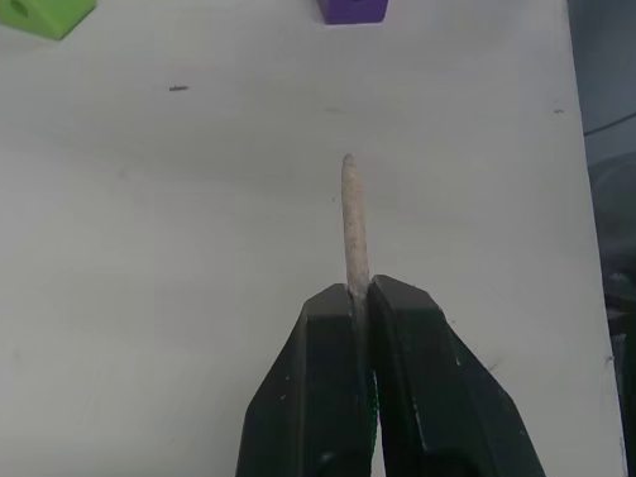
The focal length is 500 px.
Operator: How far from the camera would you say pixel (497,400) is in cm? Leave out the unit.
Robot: 6.5
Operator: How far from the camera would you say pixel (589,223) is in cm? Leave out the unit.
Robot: 17.7
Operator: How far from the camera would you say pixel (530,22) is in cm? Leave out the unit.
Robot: 24.9
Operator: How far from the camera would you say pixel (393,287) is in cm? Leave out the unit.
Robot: 8.9
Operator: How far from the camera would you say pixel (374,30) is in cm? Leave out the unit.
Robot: 23.6
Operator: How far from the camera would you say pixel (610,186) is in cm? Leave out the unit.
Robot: 37.7
